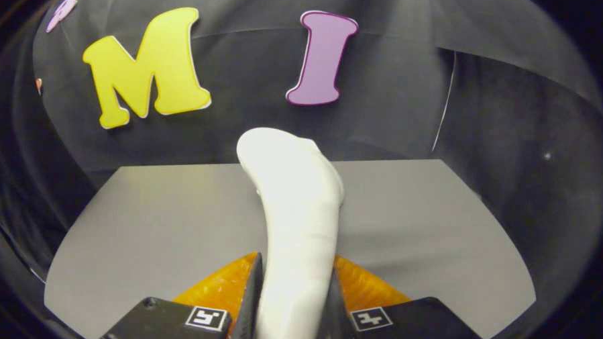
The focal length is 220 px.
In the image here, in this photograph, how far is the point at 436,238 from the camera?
15.9 centimetres

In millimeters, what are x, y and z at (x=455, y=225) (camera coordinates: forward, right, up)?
(171, 156, -64)

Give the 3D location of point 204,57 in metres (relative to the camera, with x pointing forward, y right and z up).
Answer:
(0.417, -0.232, 0.313)

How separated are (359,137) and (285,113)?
0.781ft

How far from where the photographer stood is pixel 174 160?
57.3 centimetres

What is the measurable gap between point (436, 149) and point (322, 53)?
468mm

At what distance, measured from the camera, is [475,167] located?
437mm

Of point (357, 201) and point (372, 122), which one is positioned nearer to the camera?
point (357, 201)

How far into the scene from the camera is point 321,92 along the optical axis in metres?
0.541

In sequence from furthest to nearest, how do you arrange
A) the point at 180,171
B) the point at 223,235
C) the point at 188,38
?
the point at 188,38
the point at 180,171
the point at 223,235

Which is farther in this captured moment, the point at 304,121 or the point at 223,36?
the point at 304,121

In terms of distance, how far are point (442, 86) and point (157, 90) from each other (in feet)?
2.607

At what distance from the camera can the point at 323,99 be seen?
0.553m

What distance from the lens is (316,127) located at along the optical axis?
1.982 feet

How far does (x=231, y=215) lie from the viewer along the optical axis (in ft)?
0.657

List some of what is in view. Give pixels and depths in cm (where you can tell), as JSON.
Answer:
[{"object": "garment steamer", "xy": [293, 227]}, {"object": "grey tabletop", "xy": [430, 227], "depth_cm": 17.2}, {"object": "orange garment", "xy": [216, 284]}]

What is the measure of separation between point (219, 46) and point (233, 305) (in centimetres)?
55.4

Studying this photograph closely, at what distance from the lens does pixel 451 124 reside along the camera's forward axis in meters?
0.496
